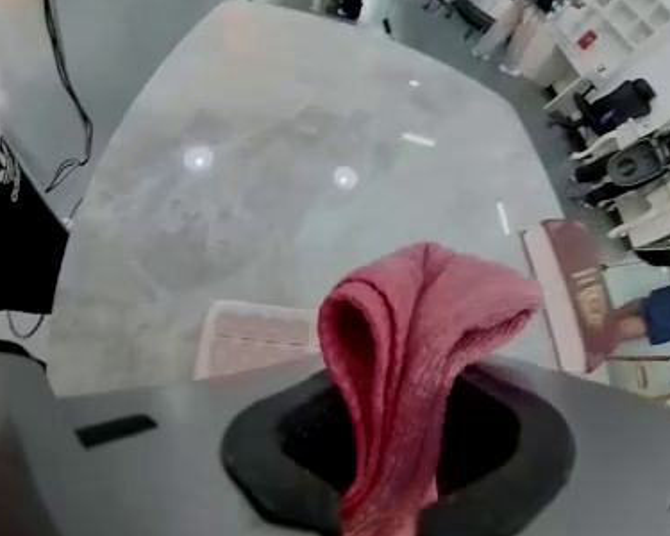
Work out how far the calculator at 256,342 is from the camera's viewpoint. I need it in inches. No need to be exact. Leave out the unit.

8

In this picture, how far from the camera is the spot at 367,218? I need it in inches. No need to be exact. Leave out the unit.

11

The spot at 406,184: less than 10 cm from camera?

No

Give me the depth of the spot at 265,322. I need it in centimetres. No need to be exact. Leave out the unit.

20

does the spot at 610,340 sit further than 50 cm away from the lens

No

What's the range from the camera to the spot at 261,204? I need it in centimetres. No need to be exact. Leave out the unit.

24

